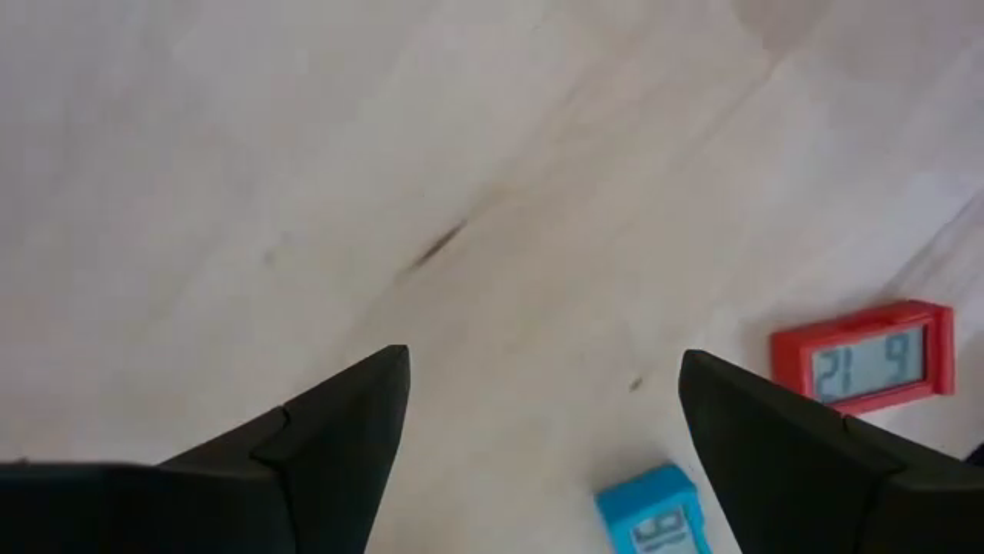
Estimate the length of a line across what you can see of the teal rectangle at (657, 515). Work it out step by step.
Real size ≈ 3.8 cm
Edges: (606, 529), (700, 505)
Size in the image = √((700 - 606)² + (529 - 505)²) = 97 px
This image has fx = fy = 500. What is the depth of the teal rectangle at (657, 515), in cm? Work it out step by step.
Distance = focal length × real size / size in the image = 500 × 3.8 / 97 = 19.6 cm
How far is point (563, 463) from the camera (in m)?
0.190
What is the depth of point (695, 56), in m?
0.167
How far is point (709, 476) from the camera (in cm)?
9.3
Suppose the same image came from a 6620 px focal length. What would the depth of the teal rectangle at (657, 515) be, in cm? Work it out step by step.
Distance = focal length × real size / size in the image = 6620 × 3.8 / 97 = 259.3 cm
